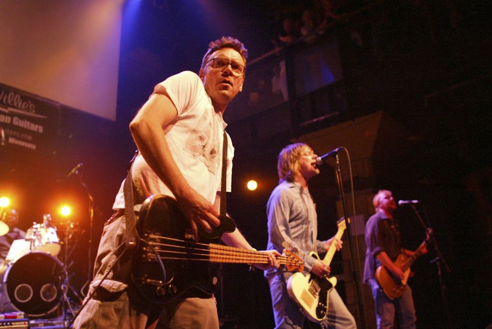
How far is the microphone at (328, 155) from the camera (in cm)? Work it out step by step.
Edges: (316, 161), (342, 149)
Actual size across the line of sight ≈ 32.4 cm
Apparent size = √((342 − 316)² + (161 − 149)²) = 29 px
Focal length ≈ 390 px
Distance = focal length × actual size ÷ apparent size = 390 × 32.4 ÷ 29 = 435.7 cm
